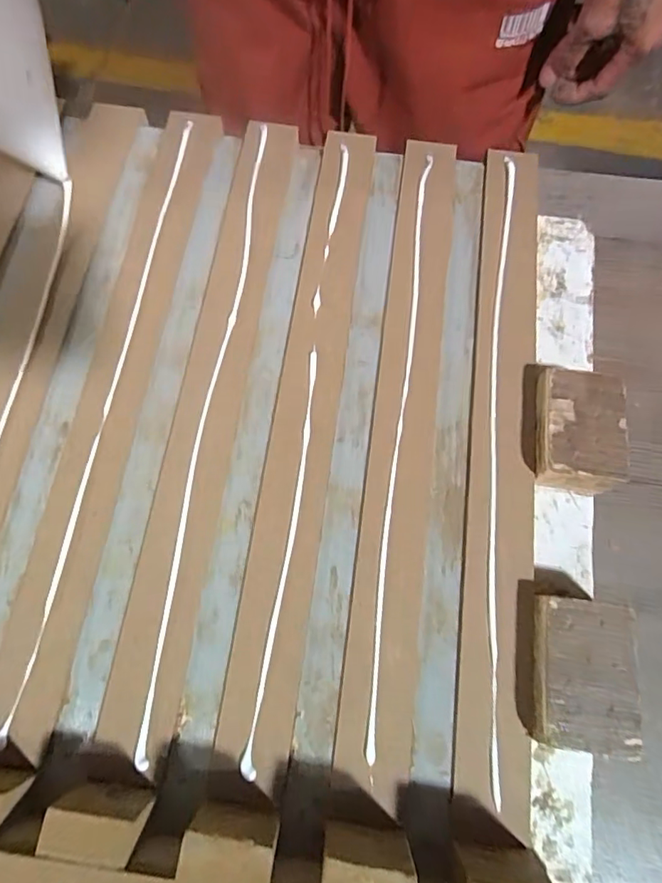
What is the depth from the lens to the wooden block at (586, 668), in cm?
14.2
